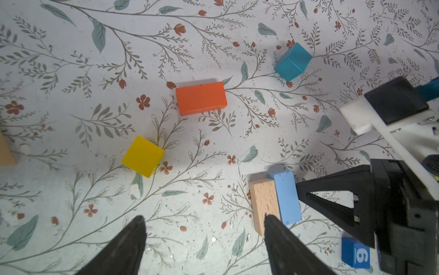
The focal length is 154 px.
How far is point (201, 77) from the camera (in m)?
0.207
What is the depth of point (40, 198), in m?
0.158
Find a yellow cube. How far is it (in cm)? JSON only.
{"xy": [143, 156], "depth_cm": 15.4}
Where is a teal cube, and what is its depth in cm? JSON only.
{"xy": [293, 61], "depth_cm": 20.4}
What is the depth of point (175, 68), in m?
0.202
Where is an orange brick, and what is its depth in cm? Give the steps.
Position in the image: (201, 97)
Opposite edges: (177, 102), (225, 94)
Apparent size = √((225 - 177)² + (102 - 94)²) = 49 px
Real size ≈ 6.0 cm
Depth = focal length · real size / apparent size = 154 · 6.0 / 49 = 18.9 cm
